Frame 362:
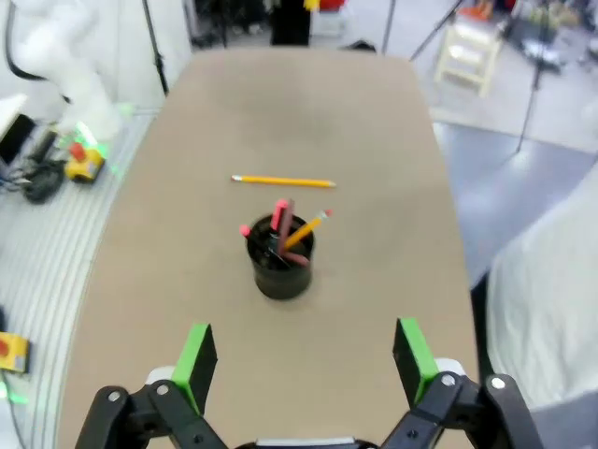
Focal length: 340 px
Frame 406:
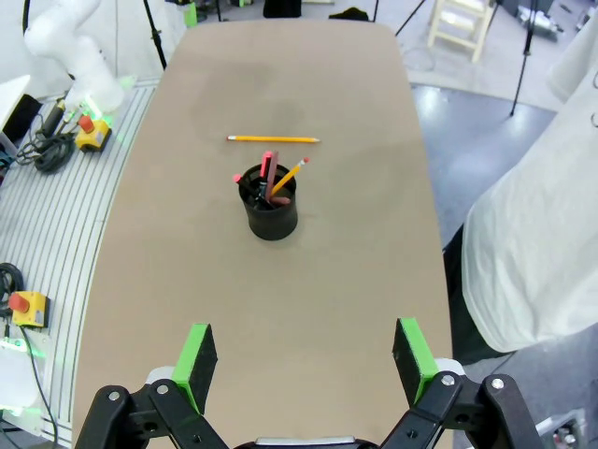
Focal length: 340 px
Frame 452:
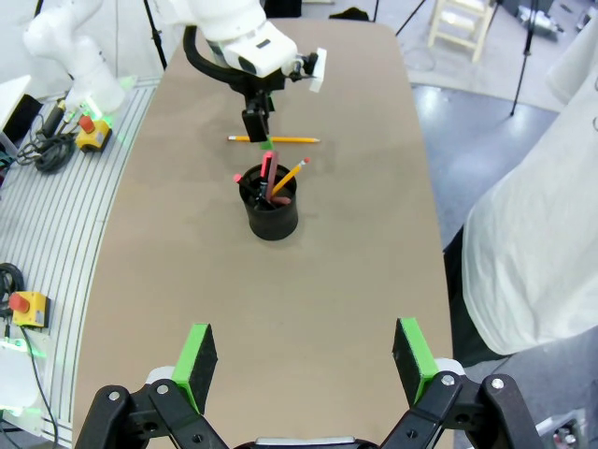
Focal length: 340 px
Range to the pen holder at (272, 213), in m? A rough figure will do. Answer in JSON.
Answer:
{"answer_m": 0.48}
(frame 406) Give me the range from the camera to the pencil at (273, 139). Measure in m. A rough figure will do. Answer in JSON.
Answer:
{"answer_m": 0.63}
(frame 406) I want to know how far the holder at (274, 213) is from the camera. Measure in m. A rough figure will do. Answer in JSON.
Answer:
{"answer_m": 0.48}
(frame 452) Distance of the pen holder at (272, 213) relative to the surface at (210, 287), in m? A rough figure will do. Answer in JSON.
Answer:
{"answer_m": 0.16}
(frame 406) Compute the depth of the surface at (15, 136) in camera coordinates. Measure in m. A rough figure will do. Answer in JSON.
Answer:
{"answer_m": 0.91}
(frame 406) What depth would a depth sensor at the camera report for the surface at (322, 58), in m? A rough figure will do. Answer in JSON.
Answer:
{"answer_m": 0.75}
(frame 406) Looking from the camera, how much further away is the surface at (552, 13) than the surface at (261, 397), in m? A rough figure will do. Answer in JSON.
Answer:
{"answer_m": 2.38}
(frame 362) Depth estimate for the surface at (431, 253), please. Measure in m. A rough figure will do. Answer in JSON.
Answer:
{"answer_m": 0.51}
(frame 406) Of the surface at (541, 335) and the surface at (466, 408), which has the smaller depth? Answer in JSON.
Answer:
{"answer": "surface at (466, 408)"}
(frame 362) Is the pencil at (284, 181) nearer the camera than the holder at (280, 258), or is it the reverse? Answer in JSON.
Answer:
{"answer": "holder"}
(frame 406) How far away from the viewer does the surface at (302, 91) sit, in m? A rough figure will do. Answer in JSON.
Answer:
{"answer_m": 0.70}
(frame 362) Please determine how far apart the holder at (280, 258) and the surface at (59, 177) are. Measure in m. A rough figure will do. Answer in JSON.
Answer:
{"answer_m": 0.72}
